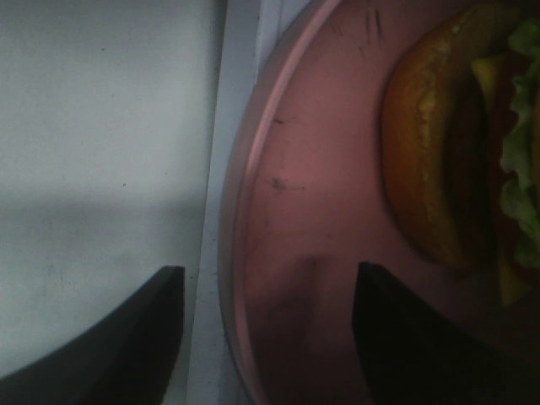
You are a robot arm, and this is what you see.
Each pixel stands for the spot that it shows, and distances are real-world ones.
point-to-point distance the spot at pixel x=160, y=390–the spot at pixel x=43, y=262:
3.7 inches
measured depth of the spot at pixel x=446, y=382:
2.7 inches
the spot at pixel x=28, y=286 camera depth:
6.4 inches
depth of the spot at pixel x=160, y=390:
3.9 inches
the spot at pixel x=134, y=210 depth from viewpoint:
7.2 inches
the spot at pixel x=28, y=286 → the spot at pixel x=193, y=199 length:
2.9 inches
